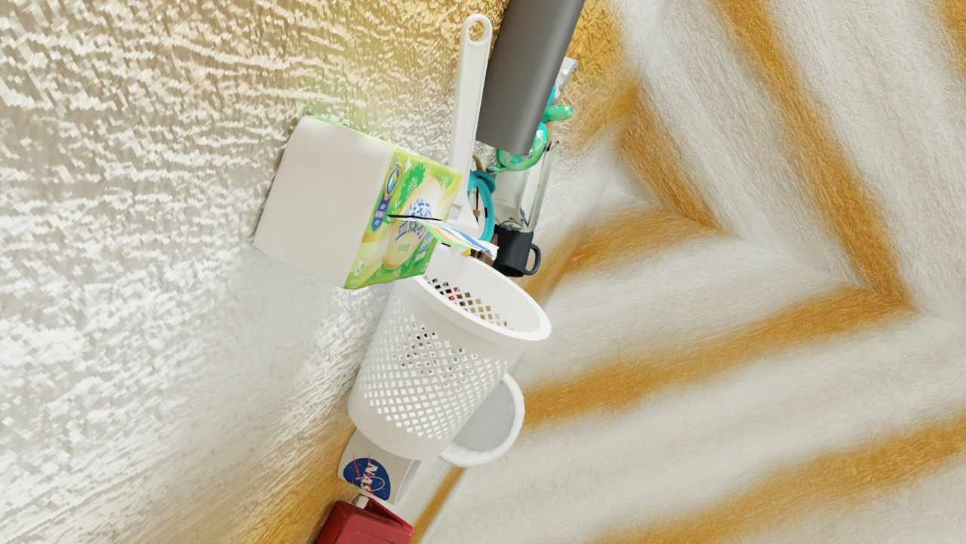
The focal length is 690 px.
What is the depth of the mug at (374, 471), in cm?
95.1
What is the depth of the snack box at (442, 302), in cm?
105.6
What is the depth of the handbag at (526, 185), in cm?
109.3
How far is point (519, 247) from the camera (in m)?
1.170
